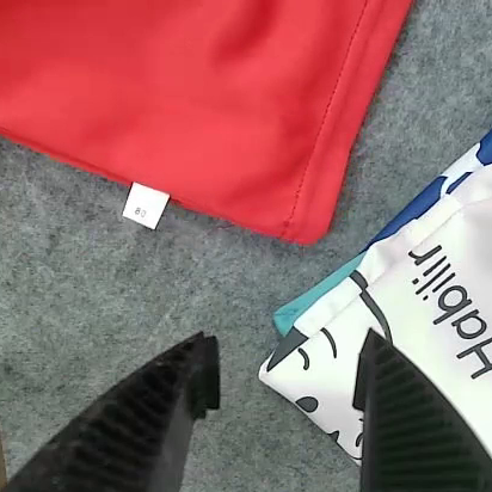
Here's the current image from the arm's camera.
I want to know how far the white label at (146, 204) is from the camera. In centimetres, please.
Approximately 22.7cm.
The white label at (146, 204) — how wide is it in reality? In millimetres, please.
15mm, roughly.
